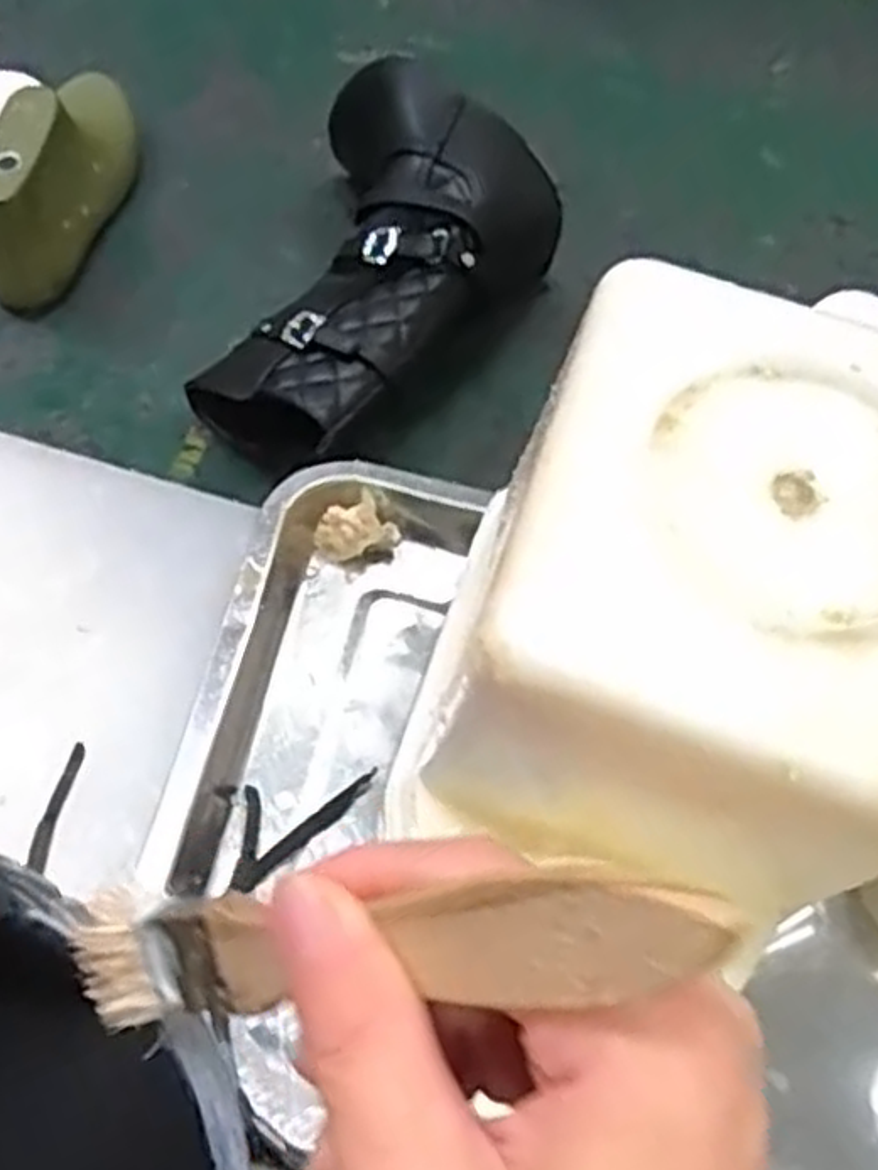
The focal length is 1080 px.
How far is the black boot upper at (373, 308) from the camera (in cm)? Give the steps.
Edges: (474, 99), (275, 480)
Physical span parallel to the image plane ≈ 22.0 cm
Span in the image = √((474 − 275)² + (480 − 99)²) = 430 px
Depth = focal length × physical span / span in the image = 1080 × 22.0 / 430 = 55.3 cm
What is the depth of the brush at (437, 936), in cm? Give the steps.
Edges: (80, 970), (739, 927)
Physical span parallel to the image plane ≈ 11.0 cm
Span in the image = √((739 − 80)² + (970 − 927)²) = 660 px
Depth = focal length × physical span / span in the image = 1080 × 11.0 / 660 = 18.0 cm
